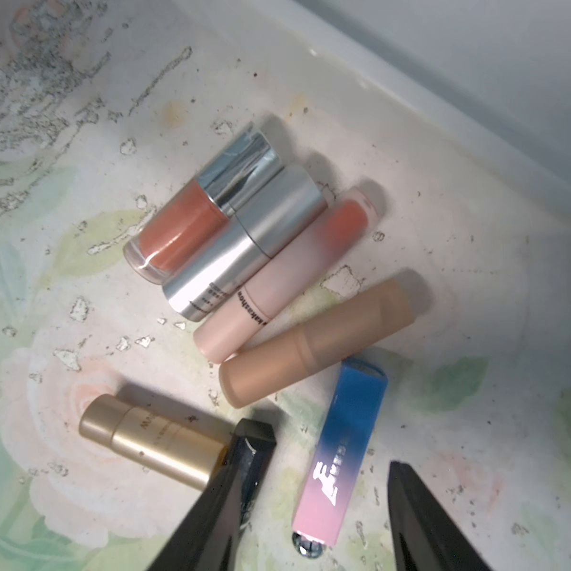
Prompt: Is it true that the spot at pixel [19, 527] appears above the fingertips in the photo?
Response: no

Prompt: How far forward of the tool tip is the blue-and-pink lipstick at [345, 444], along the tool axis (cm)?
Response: about 2.8 cm

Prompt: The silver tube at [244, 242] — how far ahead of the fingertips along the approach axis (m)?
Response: about 0.061 m

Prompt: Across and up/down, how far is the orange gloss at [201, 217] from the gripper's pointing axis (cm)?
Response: left by 4.4 cm / up by 5.6 cm

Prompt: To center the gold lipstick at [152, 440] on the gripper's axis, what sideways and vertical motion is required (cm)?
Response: left by 6.9 cm / down by 2.8 cm

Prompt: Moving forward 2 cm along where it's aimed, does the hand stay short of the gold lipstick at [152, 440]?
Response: yes

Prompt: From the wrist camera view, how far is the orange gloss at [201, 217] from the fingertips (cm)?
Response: about 9.9 cm

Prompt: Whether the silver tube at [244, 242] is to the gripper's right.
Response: no

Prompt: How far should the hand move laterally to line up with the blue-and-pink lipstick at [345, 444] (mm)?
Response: right by 15 mm

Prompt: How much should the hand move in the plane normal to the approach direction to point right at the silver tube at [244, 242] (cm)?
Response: left by 2.6 cm / up by 4.8 cm

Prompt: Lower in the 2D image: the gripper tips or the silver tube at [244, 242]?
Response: the gripper tips

